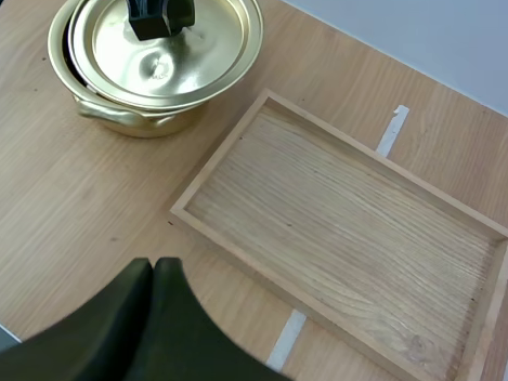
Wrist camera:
Query: If this image were split down the middle into two tiles, which tile would hold the part of the wooden tray at (391, 264), right or left?
Result: Right
Query: After a quarter turn to the right, which edge would the wooden tray at (391, 264) be closer to, the top or bottom?
Result: Bottom
